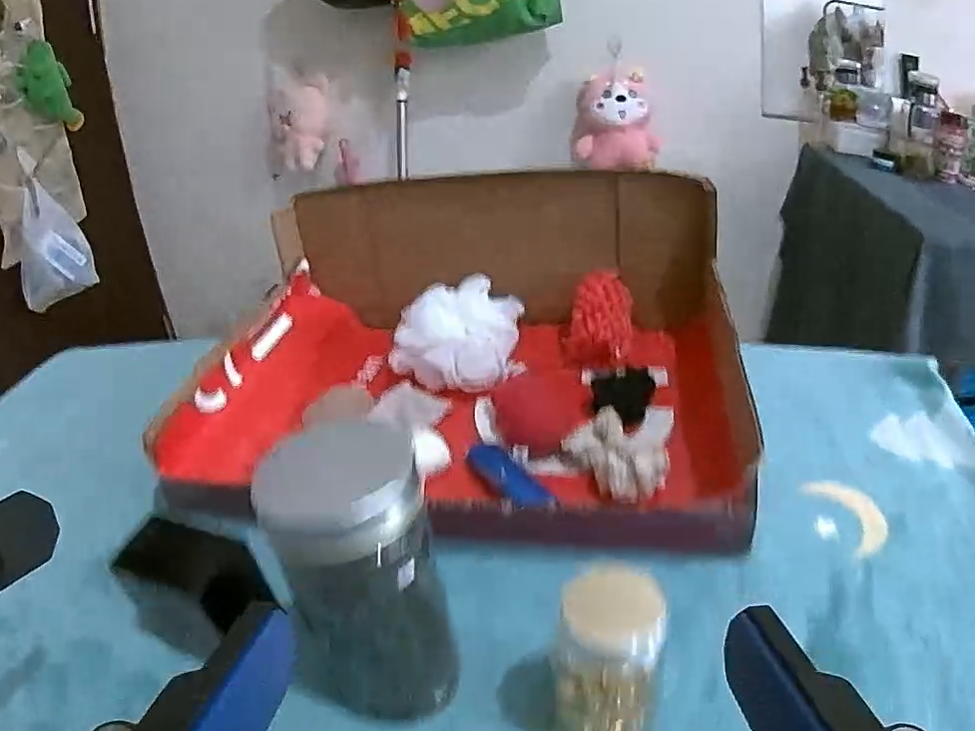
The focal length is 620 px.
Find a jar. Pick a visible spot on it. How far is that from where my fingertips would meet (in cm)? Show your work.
Where the fingertips would meet: pixel (510, 615), depth ~ 12.9 cm
Jar: pixel (336, 496), depth ~ 18.4 cm
Ahead = object depth - fingertip depth = 18.4 - 12.9 = 5.5 cm
Right of the fingertips ~ -5.3 cm
Down from the fingertips ~ -2.1 cm
Total distance = sqrt(ahead**2 + right**2 + down**2) = sqrt(5.5**2 + (-5.3)**2 + (-2.1)**2) = 7.9 cm
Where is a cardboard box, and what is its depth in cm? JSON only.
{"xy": [374, 243], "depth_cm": 50.5}
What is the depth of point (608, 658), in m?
0.193
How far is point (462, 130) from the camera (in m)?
1.310
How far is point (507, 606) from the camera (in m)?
0.299
